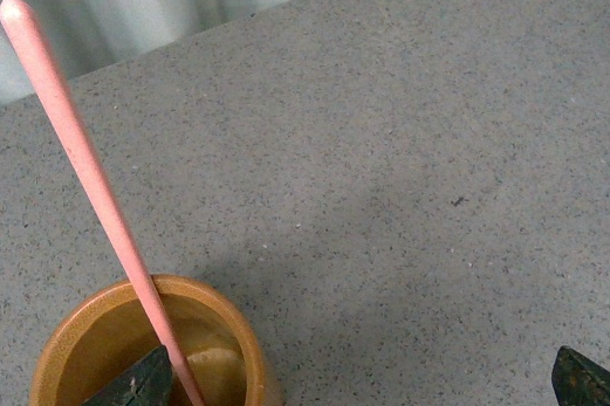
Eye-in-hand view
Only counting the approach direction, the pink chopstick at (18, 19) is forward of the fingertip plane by 5.1 cm.
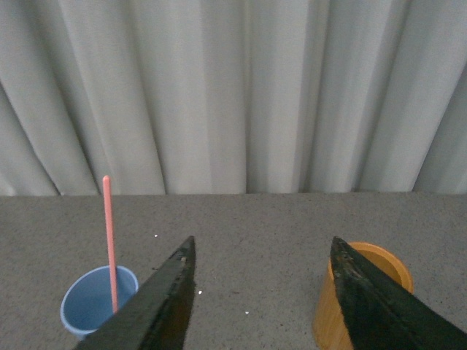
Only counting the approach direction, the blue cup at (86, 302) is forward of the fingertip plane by 13.9 cm.
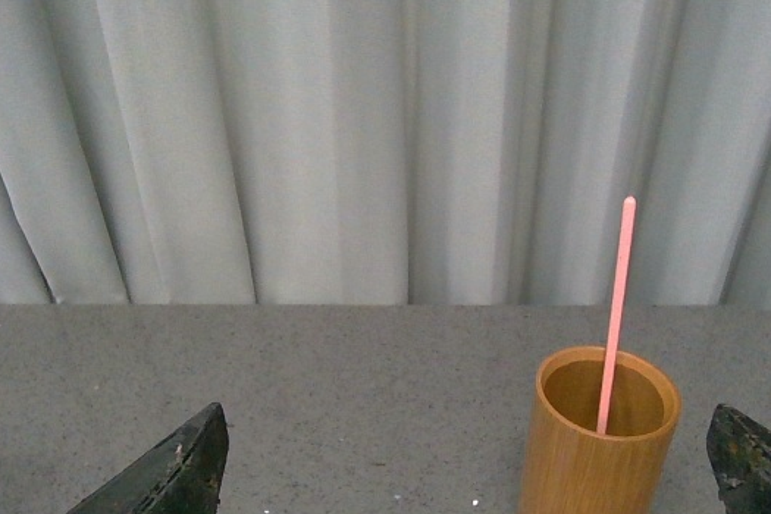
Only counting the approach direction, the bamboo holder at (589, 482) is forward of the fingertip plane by 15.1 cm.
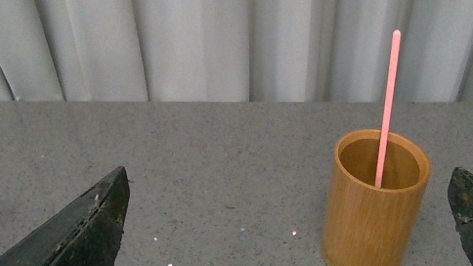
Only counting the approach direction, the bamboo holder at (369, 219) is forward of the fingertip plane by 15.1 cm.
